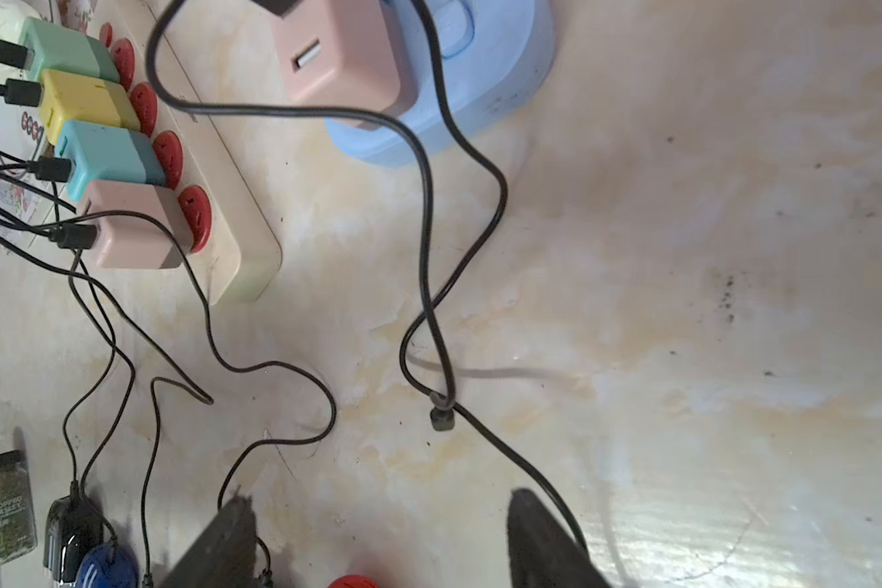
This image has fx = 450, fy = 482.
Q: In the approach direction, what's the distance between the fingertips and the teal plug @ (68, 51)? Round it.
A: Roughly 24 centimetres
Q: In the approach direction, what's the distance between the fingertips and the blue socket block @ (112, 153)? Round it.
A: Roughly 19 centimetres
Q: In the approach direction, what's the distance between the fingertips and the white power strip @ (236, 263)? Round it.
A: Roughly 15 centimetres
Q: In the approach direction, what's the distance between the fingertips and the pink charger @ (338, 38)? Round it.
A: Roughly 9 centimetres
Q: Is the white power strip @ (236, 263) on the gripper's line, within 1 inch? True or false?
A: False
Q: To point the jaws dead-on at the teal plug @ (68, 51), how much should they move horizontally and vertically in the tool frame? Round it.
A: Left by 20 centimetres, up by 8 centimetres
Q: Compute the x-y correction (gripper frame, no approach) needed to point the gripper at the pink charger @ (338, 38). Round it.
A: Left by 1 centimetre / up by 9 centimetres
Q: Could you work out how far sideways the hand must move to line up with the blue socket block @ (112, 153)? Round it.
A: Left by 15 centimetres
